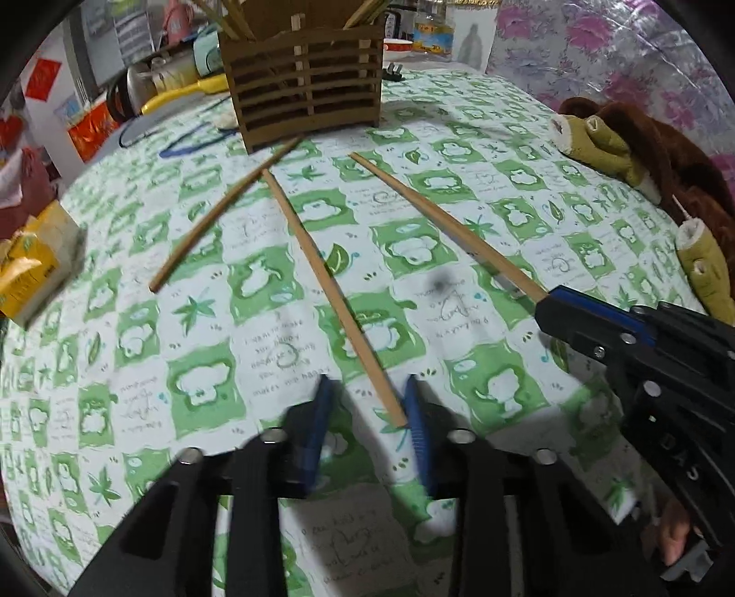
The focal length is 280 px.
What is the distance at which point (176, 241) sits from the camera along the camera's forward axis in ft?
0.556

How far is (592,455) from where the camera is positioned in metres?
0.101

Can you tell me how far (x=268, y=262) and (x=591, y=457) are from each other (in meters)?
0.216

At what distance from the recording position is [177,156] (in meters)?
0.234

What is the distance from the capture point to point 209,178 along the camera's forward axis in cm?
20.7

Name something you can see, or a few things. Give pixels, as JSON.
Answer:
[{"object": "brown plush toy", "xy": [643, 150]}]

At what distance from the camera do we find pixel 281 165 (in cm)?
21.1

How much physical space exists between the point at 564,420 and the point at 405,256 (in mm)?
130

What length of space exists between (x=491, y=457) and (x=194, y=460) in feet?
0.279

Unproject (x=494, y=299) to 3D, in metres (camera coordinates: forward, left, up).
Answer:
(0.149, -0.071, 0.008)

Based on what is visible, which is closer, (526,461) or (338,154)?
(526,461)

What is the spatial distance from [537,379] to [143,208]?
339mm

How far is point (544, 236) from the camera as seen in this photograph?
0.574 feet

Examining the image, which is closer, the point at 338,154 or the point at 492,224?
the point at 492,224

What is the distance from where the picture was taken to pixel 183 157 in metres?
0.232

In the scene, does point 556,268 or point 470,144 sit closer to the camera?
point 556,268

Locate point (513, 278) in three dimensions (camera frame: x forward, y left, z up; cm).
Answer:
(13.6, -7.7, 1.9)

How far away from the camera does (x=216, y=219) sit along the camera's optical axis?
0.179m
